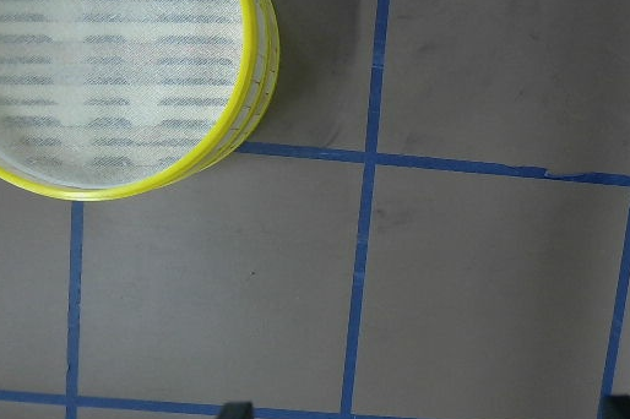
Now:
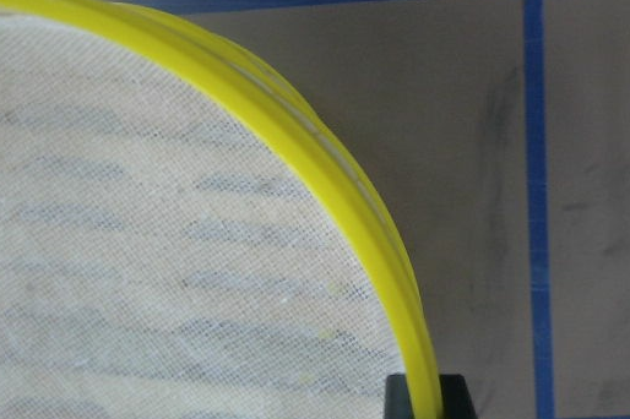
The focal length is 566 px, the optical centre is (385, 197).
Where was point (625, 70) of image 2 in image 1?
out of view
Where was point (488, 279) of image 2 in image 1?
[346, 56]
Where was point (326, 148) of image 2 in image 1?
moved
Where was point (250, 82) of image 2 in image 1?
moved
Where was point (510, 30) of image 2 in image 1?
out of view
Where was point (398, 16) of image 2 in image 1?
out of view
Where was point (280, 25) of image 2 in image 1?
out of view
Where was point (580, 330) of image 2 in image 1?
[398, 97]
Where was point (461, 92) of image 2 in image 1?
out of view
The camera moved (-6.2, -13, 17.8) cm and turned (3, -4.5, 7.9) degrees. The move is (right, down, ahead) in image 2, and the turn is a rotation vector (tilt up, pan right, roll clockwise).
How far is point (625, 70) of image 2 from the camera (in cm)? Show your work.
Same point in image 1: out of view, so can't triangulate
Depth ≈ 28.2 cm
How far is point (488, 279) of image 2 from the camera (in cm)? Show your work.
Same point in image 1: (346, 56)
Lens distortion: small
Without the rotation = (346, 56) rotated by (-3, 4.5, -7.9) degrees = (374, 91)
Shift in y = 91 - 279 = -188 px
Pixels from centre = 91 - 197 = -106 px
Depth = (focal length * move down - pixels from centre * move ahead) / shift = (566 * (-13) - (-106) * 17.8) / (-188) = (-7358 - (-1886.8)) / (-188) = -5471.2 / (-188) = 29.1 cm
